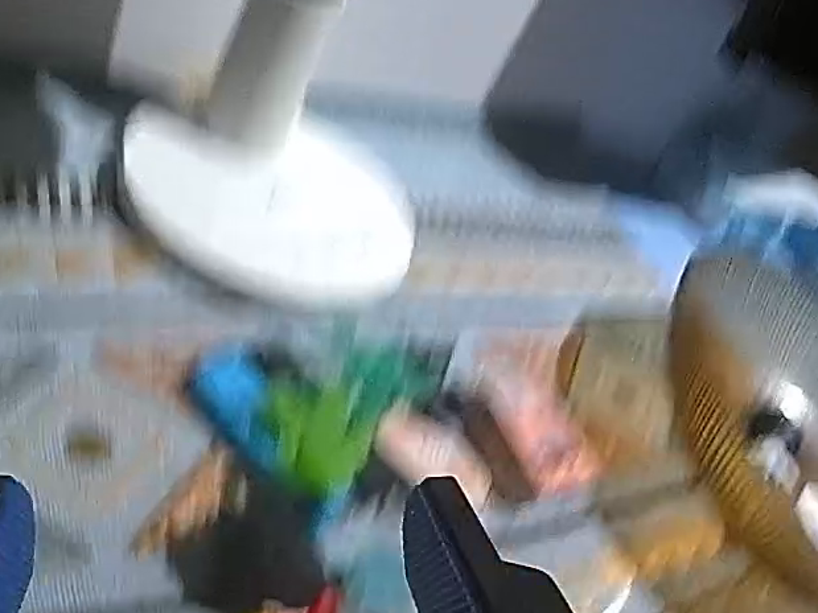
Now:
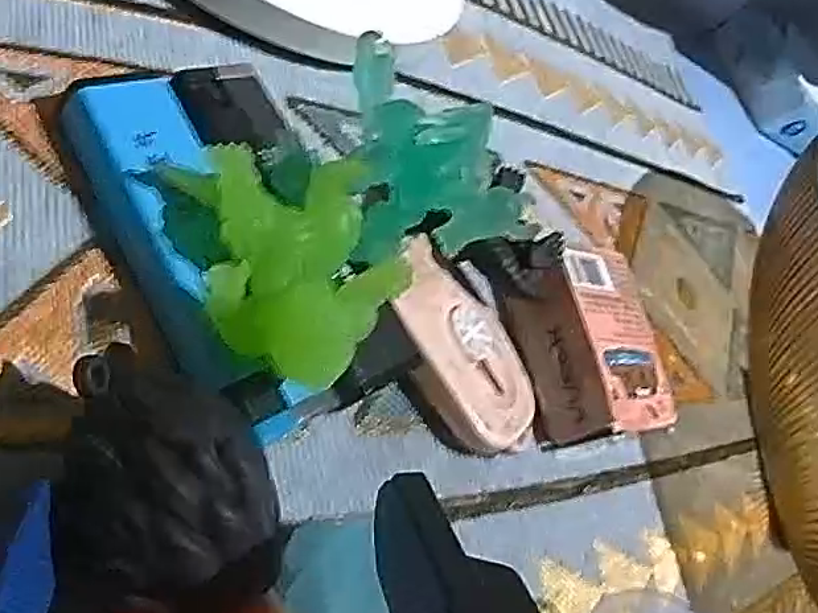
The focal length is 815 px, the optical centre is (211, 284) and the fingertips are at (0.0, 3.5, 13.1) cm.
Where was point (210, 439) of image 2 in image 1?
[288, 532]
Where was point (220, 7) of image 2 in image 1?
[261, 292]
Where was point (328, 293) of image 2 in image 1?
[339, 442]
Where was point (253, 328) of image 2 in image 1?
[302, 468]
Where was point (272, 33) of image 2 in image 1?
[294, 302]
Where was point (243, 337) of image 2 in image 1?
[299, 473]
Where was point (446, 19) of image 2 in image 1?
[402, 266]
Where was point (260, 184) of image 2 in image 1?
[297, 394]
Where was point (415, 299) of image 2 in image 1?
[400, 435]
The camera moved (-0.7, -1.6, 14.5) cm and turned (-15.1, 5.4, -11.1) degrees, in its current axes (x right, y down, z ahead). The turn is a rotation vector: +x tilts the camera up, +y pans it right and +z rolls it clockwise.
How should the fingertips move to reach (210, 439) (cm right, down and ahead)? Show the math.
Match in image 1: (288, 532)
Lens distortion: too large to triangulate
Estimated depth ≈ 11.4 cm
Right of the camera = (x - centre x) * depth / focal length = (210 - 211) * 11.4 / 815 = 0.0 cm
Down from the camera = (y - centre y) * depth / focal length = (439 - 284) * 11.4 / 815 = 2.2 cm
From the fingertips = (right, down, depth) - fingertips = (0.0, 2.2, 11.4) - (0.0, 3.5, 13.1) = (0.0, -1.3, -1.7) cm
Would closing now pinch that exact spot? maybe
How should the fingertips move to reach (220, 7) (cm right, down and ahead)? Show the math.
Match in image 1: (261, 292)
Lens distortion: too large to triangulate
Estimated depth ≈ 20.1 cm
Right of the camera ≈ 0.2 cm
Down from the camera ≈ -7.1 cm
From the fingertips = (right, down, depth) - fingertips = (0.2, -7.1, 20.1) - (0.0, 3.5, 13.1) = (0.2, -10.6, 7.0) cm
Would closing now pinch that exact spot? no
